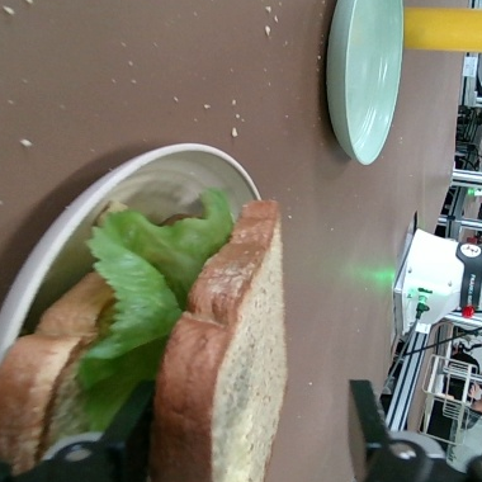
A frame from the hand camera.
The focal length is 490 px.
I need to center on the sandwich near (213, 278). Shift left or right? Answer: left
